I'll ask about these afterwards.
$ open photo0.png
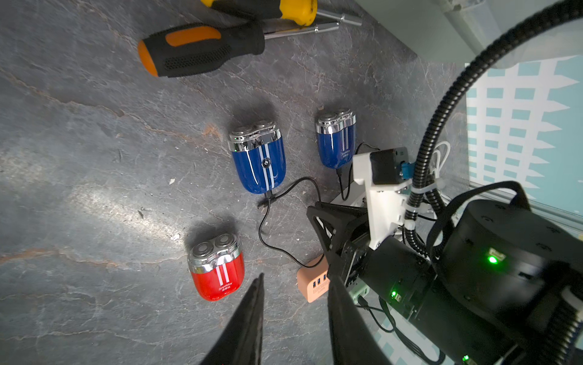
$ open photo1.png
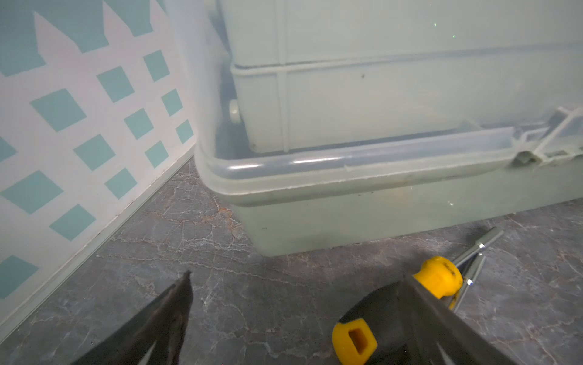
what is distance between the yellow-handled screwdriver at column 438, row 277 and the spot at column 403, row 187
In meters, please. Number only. 0.085
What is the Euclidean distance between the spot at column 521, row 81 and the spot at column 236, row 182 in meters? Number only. 0.147
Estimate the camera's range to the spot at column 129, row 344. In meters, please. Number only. 0.062
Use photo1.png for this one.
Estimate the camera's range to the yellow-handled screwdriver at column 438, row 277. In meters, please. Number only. 0.146
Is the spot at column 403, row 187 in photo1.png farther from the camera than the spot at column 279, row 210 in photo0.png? No.
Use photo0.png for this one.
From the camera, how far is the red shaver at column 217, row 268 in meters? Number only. 0.216
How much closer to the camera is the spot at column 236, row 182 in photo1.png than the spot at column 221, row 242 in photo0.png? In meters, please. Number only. 0.140
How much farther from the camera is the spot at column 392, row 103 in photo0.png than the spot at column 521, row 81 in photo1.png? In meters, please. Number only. 0.241
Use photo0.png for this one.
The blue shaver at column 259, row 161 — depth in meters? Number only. 0.204
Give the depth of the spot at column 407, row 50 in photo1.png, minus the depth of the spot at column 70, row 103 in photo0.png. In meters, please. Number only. -0.060
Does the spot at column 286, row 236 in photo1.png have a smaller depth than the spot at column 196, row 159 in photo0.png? Yes.
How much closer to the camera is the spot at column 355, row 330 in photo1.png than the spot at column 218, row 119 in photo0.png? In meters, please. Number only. 0.080
